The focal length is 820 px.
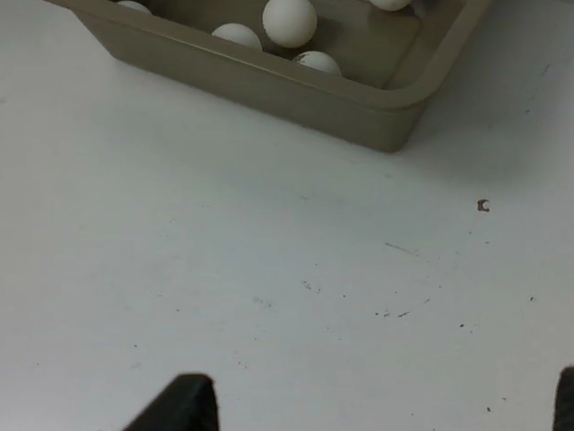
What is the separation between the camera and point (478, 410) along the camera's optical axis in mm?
454

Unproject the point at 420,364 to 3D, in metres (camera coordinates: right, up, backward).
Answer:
(0.078, -0.087, -0.474)

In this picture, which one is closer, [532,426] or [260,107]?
[532,426]

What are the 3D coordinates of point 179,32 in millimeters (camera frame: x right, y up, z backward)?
(-67, 114, -520)

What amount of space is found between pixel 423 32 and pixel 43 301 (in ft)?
1.09

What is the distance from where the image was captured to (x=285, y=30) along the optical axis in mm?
594

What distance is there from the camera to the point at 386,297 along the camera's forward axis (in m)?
0.50

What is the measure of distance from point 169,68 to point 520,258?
28.2 cm

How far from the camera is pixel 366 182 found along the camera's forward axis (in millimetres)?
550

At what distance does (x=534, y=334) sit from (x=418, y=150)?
0.15 m

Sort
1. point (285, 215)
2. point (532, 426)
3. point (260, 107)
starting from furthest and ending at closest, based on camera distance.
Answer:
1. point (260, 107)
2. point (285, 215)
3. point (532, 426)

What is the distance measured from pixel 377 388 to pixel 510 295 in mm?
101

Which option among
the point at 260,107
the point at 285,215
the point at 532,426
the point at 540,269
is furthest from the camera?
the point at 260,107

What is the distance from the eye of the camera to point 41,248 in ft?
1.81

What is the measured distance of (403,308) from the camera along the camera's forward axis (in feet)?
1.62

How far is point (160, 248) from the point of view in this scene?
540 mm

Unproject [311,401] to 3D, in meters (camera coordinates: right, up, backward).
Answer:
(0.014, -0.106, -0.469)

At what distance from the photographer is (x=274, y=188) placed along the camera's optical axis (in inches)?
21.94

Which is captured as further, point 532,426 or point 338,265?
point 338,265

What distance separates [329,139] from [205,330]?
16.3 centimetres

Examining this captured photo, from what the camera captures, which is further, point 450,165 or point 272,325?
point 450,165

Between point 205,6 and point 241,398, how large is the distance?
1.079 ft

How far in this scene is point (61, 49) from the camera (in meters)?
0.65
